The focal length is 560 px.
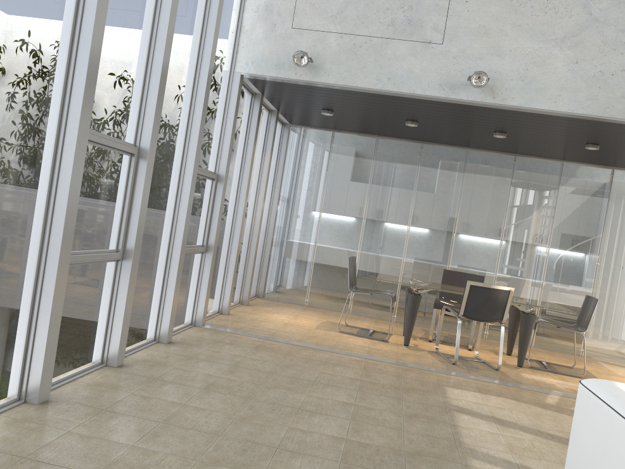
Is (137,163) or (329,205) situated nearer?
(137,163)

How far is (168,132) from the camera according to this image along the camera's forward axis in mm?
4630

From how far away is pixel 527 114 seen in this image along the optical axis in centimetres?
569

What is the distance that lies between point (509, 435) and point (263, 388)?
180cm

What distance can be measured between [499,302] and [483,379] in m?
0.93

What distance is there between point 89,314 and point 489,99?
161 inches

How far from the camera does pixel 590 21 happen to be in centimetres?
536

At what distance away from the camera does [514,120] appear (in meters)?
6.05

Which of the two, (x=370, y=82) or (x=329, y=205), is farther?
(x=329, y=205)

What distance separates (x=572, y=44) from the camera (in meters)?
5.38

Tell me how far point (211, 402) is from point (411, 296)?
136 inches

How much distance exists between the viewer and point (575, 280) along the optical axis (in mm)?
7977

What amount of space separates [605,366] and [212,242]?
17.8 feet

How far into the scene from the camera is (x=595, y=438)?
2.57 meters

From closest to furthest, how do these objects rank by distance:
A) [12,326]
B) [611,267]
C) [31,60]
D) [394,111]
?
[31,60] < [12,326] < [394,111] < [611,267]

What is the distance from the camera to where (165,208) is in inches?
189

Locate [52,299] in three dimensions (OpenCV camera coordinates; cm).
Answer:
(-148, 37, 319)

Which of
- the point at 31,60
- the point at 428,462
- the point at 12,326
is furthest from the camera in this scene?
the point at 428,462

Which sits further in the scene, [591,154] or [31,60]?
[591,154]

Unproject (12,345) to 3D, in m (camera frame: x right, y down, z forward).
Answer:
(-1.65, 0.61, 3.08)

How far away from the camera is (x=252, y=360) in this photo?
16.1ft

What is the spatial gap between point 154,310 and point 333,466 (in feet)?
8.21

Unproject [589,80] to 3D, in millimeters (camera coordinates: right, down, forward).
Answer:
(2636, -1465, 5357)
